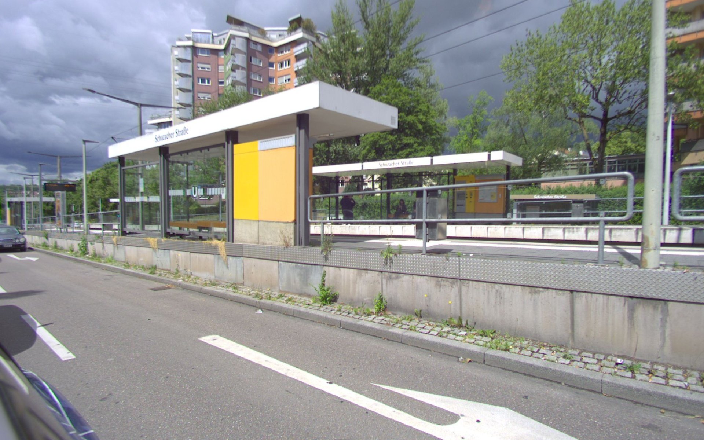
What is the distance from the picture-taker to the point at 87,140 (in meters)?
16.0

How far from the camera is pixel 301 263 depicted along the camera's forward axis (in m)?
6.43

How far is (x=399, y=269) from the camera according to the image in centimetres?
499

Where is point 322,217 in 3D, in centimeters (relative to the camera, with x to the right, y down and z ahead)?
(-40, -2, 618)

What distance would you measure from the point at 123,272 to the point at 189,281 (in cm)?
384

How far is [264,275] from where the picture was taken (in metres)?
7.13

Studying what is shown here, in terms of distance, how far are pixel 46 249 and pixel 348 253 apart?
21463 millimetres

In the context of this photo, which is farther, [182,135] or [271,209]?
[182,135]

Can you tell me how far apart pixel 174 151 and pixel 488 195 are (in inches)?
463

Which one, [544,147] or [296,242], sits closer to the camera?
[296,242]

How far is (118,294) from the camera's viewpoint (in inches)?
301

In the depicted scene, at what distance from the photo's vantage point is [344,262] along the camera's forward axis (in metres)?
5.72

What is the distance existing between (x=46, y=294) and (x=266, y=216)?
5.15 m

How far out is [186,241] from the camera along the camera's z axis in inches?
365

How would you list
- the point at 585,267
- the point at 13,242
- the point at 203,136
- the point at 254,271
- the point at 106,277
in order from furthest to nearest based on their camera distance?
1. the point at 13,242
2. the point at 106,277
3. the point at 203,136
4. the point at 254,271
5. the point at 585,267

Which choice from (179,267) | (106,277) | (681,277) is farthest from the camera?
(106,277)

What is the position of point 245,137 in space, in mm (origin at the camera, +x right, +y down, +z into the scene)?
(-2444, -1912, 8835)

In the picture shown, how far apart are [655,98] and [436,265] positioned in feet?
8.89

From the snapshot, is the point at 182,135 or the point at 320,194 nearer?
the point at 320,194

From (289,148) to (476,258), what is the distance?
387 centimetres

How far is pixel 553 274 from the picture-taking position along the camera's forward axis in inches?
150

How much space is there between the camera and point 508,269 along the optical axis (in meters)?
4.09

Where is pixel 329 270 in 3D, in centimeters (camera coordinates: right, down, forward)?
(-27, 82, 592)
